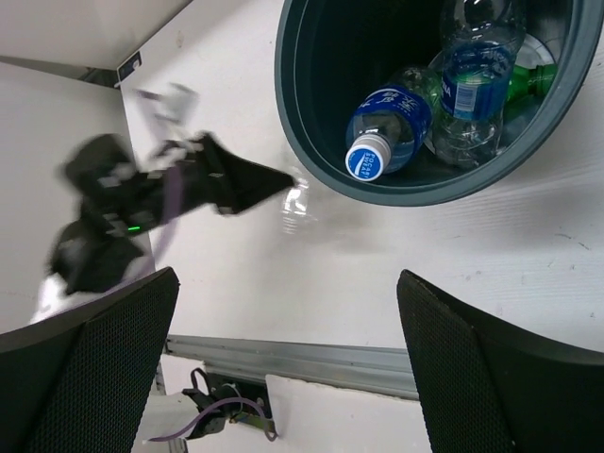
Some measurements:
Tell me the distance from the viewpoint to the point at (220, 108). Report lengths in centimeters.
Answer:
Close to 72.3 centimeters.
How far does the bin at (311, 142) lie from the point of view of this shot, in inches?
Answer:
It's 12.5 inches away.
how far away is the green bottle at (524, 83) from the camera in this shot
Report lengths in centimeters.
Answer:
Looks like 39.6 centimeters.
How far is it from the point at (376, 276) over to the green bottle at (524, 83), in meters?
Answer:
I get 0.311 meters.
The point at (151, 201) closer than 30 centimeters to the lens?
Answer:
No.
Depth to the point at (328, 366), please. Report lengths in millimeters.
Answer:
It's roughly 649 millimeters from the lens.
